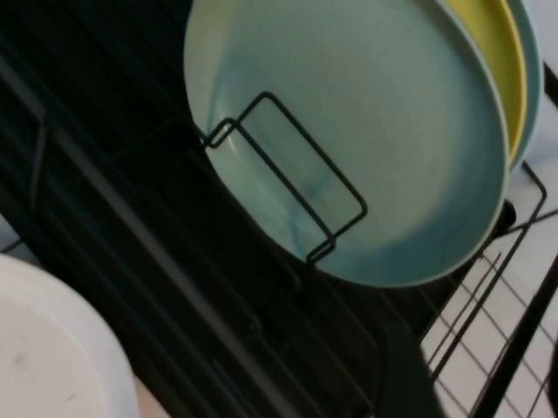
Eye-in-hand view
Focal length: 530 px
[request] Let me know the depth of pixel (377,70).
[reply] Around 294mm.
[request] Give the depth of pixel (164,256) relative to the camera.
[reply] I'd say 220mm.
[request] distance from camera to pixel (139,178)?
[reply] The depth is 354mm.
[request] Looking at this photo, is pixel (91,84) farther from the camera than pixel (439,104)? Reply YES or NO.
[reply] YES
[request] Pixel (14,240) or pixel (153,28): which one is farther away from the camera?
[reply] The farther one is pixel (153,28).
